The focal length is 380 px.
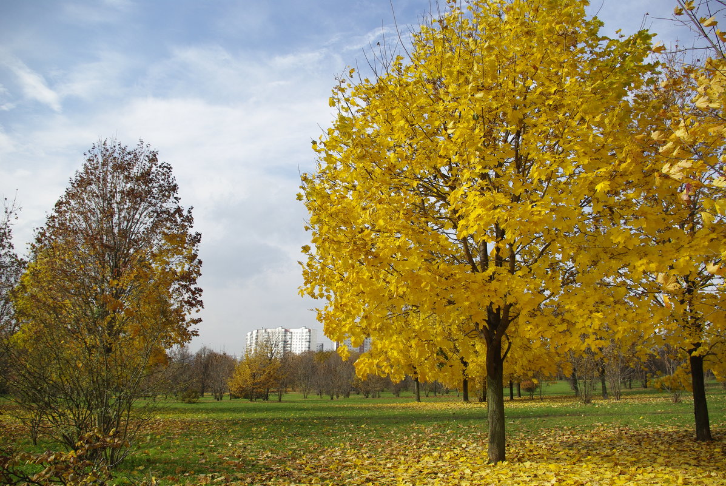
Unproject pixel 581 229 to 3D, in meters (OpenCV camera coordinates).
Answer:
(2.31, -0.14, 4.03)

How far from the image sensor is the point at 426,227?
15.9 ft

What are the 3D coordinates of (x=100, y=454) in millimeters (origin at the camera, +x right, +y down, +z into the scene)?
(-3187, 2569, 4625)

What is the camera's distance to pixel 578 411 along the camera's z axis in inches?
642

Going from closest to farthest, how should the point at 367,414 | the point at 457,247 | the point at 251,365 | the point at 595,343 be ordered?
1. the point at 595,343
2. the point at 457,247
3. the point at 367,414
4. the point at 251,365

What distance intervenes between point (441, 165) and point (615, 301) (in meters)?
2.60

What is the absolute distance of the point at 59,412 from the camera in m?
5.10

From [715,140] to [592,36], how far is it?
2.92 m

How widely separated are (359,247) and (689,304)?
5.03m

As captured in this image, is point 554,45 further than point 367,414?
No

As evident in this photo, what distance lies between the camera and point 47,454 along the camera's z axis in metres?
3.00

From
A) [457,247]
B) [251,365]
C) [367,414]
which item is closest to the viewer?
[457,247]

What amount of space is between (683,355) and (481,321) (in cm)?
592

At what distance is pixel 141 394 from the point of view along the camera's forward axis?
17.8 ft

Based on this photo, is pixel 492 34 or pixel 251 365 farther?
pixel 251 365

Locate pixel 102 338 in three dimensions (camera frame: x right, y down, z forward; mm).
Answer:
(-3894, 1425, 5703)

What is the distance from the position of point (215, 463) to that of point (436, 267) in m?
5.57

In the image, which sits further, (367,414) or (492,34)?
(367,414)

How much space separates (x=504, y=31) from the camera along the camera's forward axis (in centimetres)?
498

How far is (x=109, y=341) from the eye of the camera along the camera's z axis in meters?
5.75

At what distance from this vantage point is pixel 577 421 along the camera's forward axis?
40.9ft

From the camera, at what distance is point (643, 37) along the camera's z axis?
15.6 ft

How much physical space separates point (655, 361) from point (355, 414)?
114 ft
